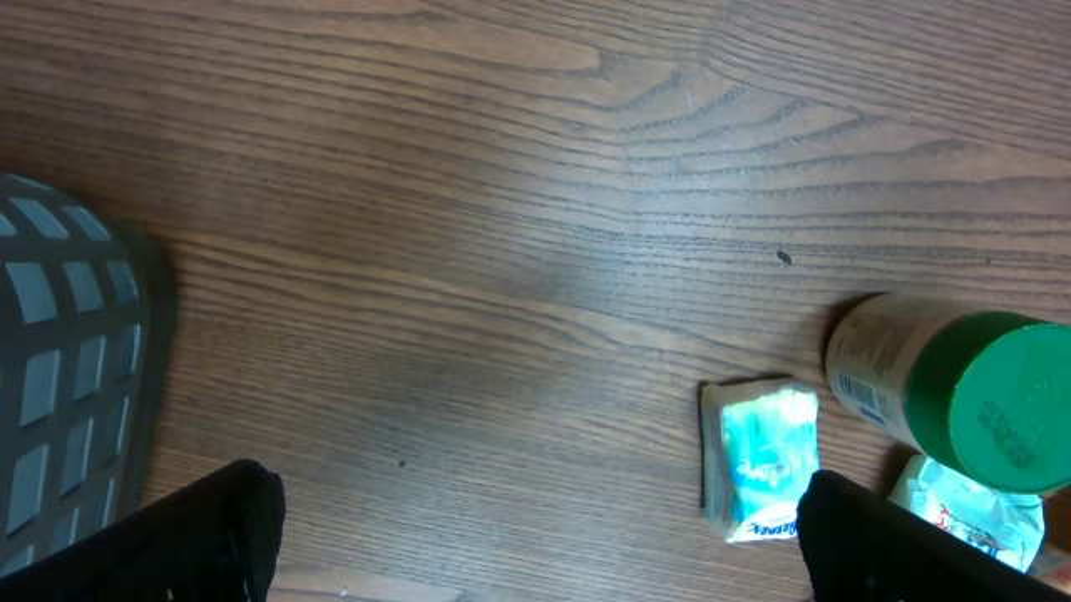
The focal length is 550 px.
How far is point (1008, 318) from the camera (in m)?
0.20
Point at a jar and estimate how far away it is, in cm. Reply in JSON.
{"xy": [949, 370], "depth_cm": 19.9}
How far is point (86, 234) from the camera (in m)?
0.20
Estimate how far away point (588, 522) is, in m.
0.29
